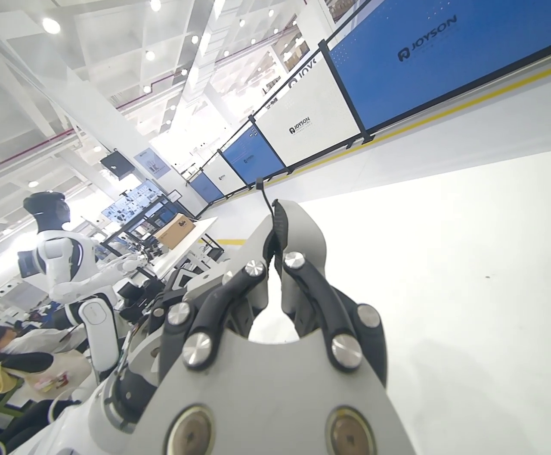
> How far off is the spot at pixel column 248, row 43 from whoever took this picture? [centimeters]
504.8 cm
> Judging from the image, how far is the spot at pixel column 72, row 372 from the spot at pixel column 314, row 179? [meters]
2.583 m
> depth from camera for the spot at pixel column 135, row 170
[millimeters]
3664 mm
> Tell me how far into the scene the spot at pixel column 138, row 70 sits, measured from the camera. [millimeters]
3756 mm
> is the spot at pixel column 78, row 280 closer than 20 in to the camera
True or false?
false
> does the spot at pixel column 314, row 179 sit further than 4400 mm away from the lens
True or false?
false
